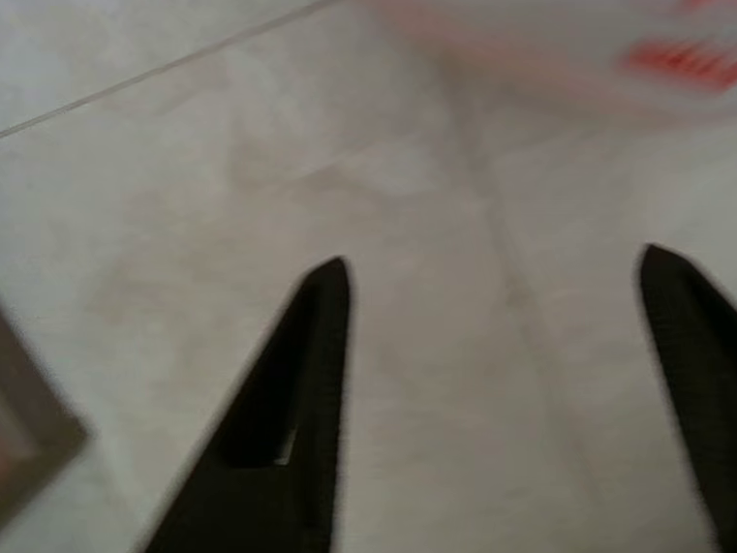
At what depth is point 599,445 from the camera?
39.4cm

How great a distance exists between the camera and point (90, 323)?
397 millimetres

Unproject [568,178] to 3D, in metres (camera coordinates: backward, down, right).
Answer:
(-0.339, -0.054, 0.110)

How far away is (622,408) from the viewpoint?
38.4cm

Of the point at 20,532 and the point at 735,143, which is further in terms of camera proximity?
the point at 20,532

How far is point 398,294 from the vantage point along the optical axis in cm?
37.1

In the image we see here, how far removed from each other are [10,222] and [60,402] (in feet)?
0.372

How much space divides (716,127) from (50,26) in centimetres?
35.2

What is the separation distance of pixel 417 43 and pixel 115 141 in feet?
0.567

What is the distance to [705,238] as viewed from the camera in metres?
0.342

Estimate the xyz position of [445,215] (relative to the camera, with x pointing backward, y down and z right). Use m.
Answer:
(-0.352, -0.034, 0.043)

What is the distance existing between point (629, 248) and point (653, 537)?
0.696ft

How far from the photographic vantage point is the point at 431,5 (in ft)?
1.036

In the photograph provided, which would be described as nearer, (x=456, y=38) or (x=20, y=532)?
(x=456, y=38)

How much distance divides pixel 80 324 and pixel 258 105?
0.567 ft

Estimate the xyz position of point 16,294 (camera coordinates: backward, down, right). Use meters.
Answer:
(-0.399, 0.011, -0.206)

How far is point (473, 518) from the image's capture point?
419 mm

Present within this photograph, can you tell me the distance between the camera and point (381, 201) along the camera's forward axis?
1.158ft

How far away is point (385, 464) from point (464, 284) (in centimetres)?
13.4

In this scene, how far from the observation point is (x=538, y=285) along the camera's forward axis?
1.185 ft
